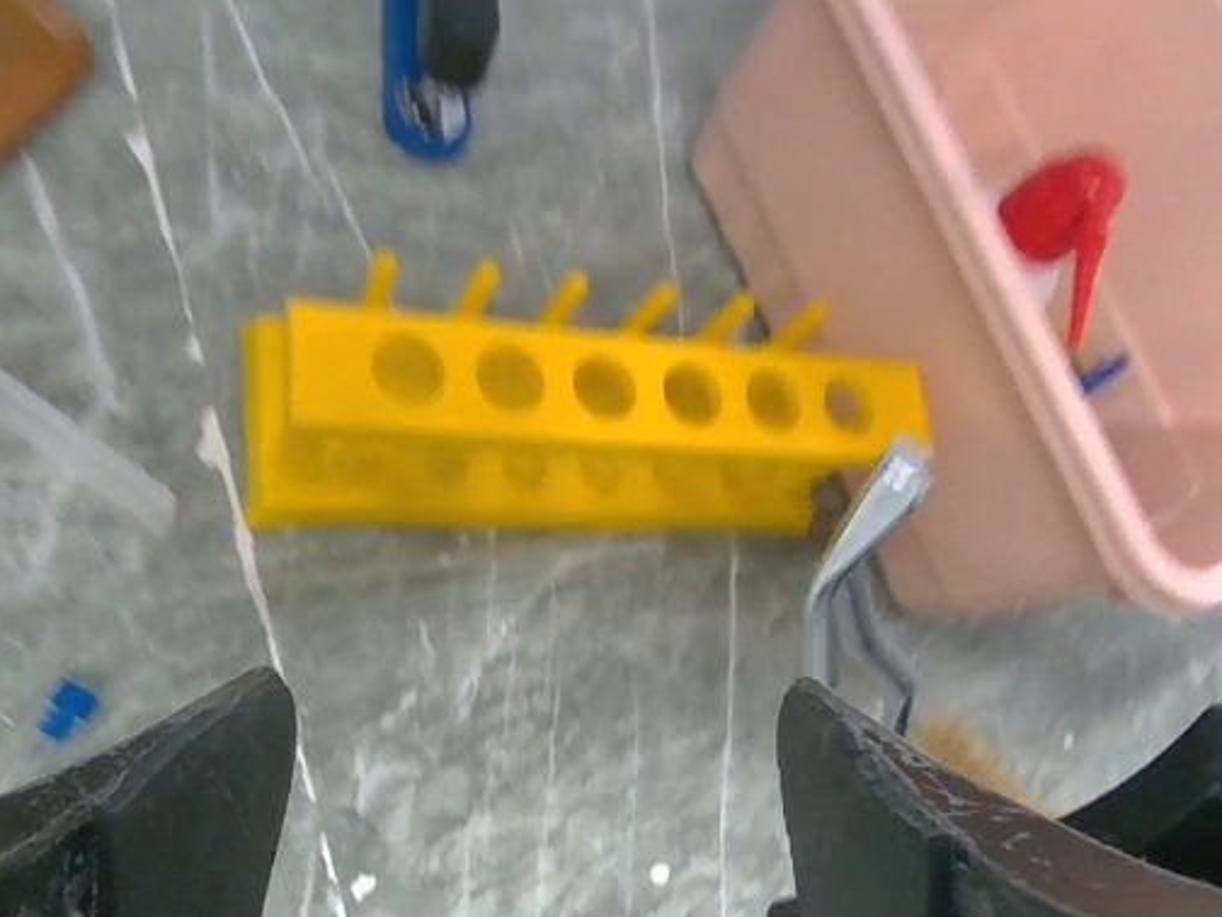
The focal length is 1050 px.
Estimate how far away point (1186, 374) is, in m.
0.498
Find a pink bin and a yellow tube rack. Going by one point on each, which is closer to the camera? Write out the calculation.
Pink bin: pixel (910, 86), depth ~ 34.4 cm
Yellow tube rack: pixel (432, 420), depth ~ 30.9 cm
Depths: 30.9 < 34.4
Answer: yellow tube rack
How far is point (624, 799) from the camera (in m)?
0.400
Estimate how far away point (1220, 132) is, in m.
0.452
